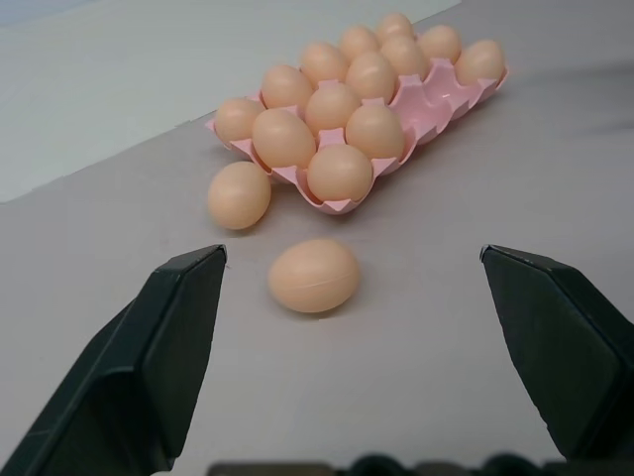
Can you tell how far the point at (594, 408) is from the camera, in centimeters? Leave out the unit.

6.4

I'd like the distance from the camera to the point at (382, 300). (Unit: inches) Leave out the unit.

7.8

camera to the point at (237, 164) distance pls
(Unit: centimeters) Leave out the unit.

24.2

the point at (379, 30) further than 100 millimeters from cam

Yes.

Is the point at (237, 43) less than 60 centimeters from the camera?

Yes.

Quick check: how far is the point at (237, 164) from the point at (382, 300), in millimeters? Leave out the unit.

122

